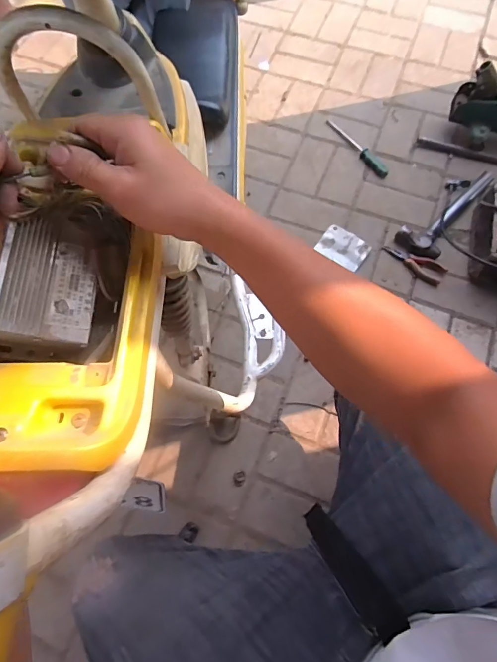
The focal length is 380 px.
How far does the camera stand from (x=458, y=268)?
91.6 centimetres

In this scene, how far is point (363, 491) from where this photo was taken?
0.484 metres

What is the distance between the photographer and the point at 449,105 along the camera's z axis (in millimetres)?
1040

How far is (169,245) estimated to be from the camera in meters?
0.347

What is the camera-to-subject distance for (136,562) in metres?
0.490

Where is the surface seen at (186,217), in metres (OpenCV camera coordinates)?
(-0.043, -0.078, 0.263)

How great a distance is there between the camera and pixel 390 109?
1076 millimetres

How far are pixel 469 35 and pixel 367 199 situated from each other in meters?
0.693

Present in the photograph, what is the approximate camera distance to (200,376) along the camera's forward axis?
1.856 ft

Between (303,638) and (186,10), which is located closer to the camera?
(303,638)

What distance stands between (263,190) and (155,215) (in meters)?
0.809

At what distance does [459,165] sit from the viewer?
1.005 m

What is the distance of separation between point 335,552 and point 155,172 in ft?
1.433

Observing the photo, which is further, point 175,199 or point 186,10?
point 186,10

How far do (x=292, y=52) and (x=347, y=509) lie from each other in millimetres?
1272

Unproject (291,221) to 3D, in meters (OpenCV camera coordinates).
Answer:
(0.111, -0.281, 0.981)

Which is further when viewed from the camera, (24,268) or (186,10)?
(186,10)

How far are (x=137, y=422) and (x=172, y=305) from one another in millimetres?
172

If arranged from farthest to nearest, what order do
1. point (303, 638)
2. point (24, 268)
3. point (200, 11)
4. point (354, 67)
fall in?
point (354, 67)
point (200, 11)
point (303, 638)
point (24, 268)

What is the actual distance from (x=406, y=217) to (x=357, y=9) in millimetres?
762

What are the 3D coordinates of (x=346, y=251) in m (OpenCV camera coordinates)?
(0.236, -0.192, 0.925)

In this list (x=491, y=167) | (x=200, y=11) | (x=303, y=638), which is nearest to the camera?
(x=303, y=638)

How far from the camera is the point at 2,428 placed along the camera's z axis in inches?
9.46
